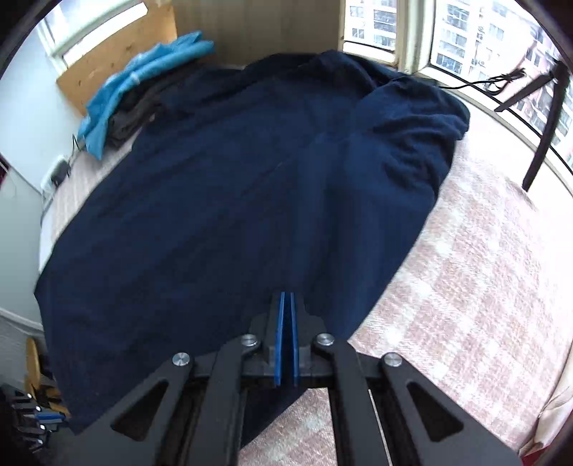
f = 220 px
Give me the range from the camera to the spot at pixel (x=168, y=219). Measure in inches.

In camera coordinates, the spot at pixel (x=168, y=219) has a depth of 7.0 inches.

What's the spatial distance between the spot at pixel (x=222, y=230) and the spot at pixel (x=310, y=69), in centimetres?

The segment joining the spot at pixel (x=222, y=230) and the spot at pixel (x=310, y=69) has a length of 25.2 centimetres.

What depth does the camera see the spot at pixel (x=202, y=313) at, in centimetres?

The spot at pixel (x=202, y=313) is at a depth of 13.9 centimetres.

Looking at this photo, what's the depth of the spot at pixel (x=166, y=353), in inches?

In this image, the depth of the spot at pixel (x=166, y=353) is roughly 5.1 inches.

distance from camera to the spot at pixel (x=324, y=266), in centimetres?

The z-distance from the camera to the spot at pixel (x=324, y=266) is 14.0 centimetres.

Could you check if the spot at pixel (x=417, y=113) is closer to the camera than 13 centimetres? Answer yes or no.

No

